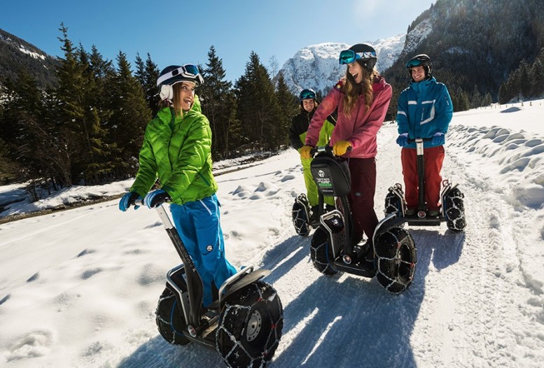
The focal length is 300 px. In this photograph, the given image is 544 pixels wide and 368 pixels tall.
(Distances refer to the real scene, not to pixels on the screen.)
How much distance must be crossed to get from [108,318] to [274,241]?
266 cm

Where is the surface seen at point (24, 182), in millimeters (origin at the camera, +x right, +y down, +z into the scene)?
(-18422, -130, 22250)

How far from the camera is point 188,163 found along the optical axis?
222cm

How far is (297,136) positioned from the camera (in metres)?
5.84

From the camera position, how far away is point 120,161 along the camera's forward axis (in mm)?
27141

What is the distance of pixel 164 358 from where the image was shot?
263 centimetres

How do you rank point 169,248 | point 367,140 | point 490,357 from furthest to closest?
point 169,248 → point 367,140 → point 490,357

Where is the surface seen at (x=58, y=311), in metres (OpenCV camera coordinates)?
(-2.40, 1.44, 3.36)

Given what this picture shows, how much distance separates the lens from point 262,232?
5438 mm

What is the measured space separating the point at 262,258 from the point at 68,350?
8.10 feet

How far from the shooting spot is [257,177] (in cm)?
1510

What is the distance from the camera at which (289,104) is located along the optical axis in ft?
151

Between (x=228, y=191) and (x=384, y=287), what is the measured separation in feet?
28.5

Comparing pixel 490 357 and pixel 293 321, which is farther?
pixel 293 321

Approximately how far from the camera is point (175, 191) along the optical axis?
6.73ft

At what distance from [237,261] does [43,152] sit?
2441 centimetres

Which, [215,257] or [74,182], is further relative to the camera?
[74,182]

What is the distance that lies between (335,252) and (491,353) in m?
1.58

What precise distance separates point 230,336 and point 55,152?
26065 millimetres

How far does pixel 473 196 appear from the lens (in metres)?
5.48

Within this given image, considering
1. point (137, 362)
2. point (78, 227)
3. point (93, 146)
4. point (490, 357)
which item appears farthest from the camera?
point (93, 146)

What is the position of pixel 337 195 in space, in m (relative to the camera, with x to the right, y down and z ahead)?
(0.67, 0.12, 3.03)

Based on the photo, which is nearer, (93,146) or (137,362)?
(137,362)
